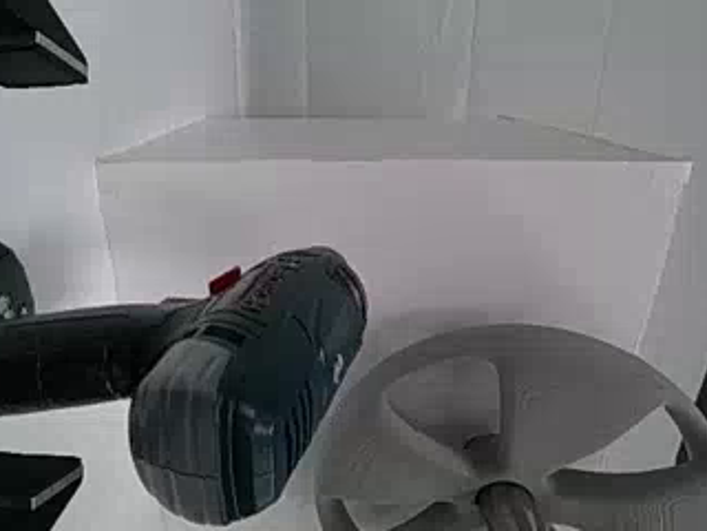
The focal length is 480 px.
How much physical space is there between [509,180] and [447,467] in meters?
0.209

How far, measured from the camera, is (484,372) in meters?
0.381

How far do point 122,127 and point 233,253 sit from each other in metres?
0.138

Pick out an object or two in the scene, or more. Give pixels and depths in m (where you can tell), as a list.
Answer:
- drill [246, 399]
- wheel [604, 414]: 0.309 m

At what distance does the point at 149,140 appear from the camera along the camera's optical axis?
0.415 meters

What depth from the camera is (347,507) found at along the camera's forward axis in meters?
0.379

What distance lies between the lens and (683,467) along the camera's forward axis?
32.4 centimetres

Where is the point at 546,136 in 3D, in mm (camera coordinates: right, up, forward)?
(176, 119, 450)

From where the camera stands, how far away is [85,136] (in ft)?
1.008

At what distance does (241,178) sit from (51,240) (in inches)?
4.89

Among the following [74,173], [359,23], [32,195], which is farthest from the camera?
[359,23]

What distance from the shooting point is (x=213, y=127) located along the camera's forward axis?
0.515m

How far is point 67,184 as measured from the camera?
0.937ft

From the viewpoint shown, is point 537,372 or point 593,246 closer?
point 537,372

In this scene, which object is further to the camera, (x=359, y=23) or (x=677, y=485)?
(x=359, y=23)

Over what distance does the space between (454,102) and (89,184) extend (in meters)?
0.692

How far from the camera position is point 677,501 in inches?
12.77

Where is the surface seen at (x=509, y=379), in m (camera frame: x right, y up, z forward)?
(0.098, -0.072, 0.310)
